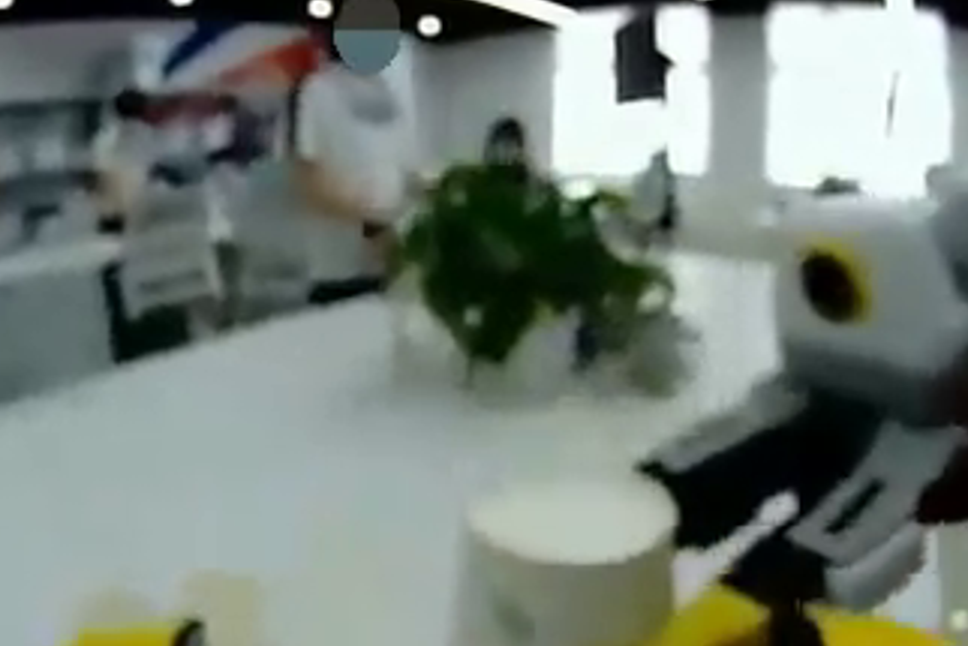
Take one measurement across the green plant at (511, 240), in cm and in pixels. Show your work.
True size ≈ 33.3 cm
Endpoints: (454, 169), (600, 349)
Size in pixels = √((600 − 454)² + (349 − 169)²) = 232 px
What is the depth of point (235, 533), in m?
0.56
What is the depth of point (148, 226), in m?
2.60
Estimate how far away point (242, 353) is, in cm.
109.6
